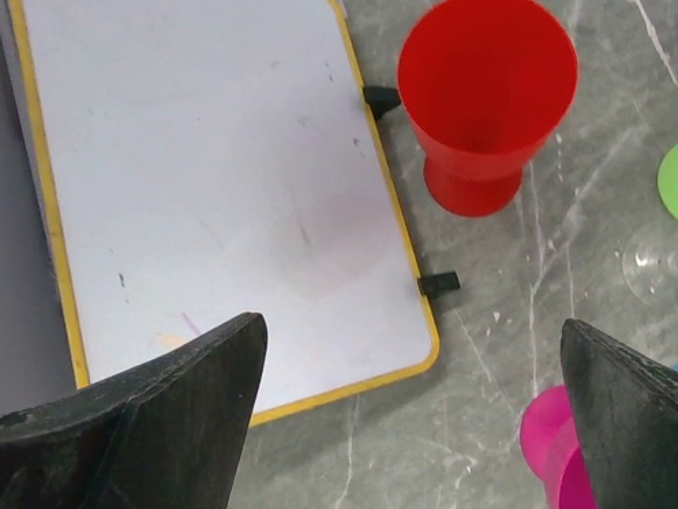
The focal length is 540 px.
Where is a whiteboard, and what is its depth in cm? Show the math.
Position in the image: (214, 190)
Endpoints: (44, 213), (380, 141)
Span in pixels = √((380 - 44)² + (213 - 141)²) = 344 px
Real span ≈ 21.4 cm
Depth = focal length × real span / span in pixels = 540 × 21.4 / 344 = 33.6 cm
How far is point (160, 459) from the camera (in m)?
0.090
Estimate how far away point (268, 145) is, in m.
0.352
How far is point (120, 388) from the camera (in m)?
0.091
